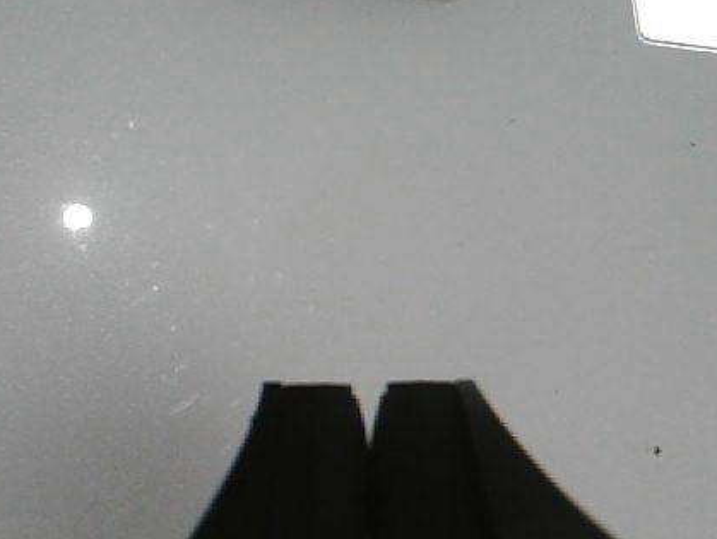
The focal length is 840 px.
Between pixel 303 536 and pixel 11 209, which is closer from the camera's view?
pixel 303 536

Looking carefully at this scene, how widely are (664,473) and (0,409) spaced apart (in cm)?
27.5

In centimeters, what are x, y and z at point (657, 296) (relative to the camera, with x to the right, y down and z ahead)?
(14.2, 1.3, 40.4)

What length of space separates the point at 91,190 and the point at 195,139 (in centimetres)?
5.7

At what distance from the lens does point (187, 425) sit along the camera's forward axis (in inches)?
13.81

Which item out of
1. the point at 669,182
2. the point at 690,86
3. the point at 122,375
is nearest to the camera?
the point at 122,375

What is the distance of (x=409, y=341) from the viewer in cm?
37.9

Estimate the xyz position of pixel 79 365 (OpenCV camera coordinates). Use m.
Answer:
(-0.117, 0.040, 0.357)

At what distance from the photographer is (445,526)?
0.089m

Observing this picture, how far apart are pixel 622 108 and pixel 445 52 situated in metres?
0.101

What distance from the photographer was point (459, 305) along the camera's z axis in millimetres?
390

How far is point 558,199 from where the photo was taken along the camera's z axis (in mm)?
424

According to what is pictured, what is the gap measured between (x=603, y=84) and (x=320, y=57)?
158mm

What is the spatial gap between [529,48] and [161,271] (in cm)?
24.2

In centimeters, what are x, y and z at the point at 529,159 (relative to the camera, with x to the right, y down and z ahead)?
(8.9, -5.7, 43.4)

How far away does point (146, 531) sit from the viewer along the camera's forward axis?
33.0cm

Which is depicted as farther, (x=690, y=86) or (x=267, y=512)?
(x=690, y=86)

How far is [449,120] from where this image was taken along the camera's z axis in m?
0.441

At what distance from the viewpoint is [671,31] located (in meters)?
0.490

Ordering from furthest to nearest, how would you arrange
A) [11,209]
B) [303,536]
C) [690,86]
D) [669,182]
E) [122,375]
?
[690,86] > [669,182] > [11,209] > [122,375] > [303,536]

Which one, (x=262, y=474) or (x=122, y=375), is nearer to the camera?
(x=262, y=474)

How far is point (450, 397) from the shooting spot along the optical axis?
112mm

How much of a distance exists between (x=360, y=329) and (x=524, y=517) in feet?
0.963
